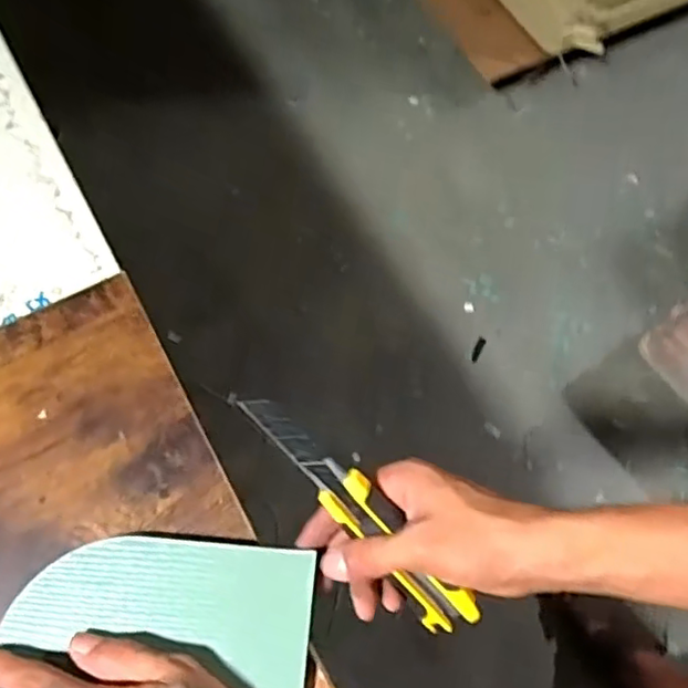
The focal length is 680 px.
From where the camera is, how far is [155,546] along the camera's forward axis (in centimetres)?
39.3

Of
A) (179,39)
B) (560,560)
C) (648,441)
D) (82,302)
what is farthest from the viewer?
(179,39)

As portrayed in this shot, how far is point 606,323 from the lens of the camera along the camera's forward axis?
1442mm

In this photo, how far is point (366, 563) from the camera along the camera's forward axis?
1.241ft

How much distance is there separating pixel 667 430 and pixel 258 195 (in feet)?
3.019

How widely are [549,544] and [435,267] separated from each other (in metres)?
1.090

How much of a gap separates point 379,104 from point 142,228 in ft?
2.208

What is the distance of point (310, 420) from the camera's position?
1.280 metres

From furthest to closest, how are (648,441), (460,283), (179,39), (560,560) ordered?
(179,39), (460,283), (648,441), (560,560)

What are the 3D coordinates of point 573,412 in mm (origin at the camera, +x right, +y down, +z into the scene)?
(438, 130, 1292)

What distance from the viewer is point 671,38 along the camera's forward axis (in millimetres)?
1805

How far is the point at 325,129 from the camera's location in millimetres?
1664

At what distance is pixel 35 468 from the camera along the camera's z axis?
42.7cm

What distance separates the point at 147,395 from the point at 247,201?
97.9 centimetres

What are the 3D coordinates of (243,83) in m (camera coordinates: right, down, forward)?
(-0.239, -0.622, 1.617)

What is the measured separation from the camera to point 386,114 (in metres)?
1.638

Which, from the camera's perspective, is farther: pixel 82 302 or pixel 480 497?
pixel 82 302

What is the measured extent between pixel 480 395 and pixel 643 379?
1.055ft

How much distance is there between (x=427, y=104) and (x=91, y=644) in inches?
58.90

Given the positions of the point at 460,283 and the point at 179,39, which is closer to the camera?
the point at 460,283

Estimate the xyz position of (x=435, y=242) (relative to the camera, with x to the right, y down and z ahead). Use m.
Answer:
(0.192, -0.213, 1.424)

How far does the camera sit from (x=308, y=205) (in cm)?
138.9

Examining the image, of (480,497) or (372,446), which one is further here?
(372,446)
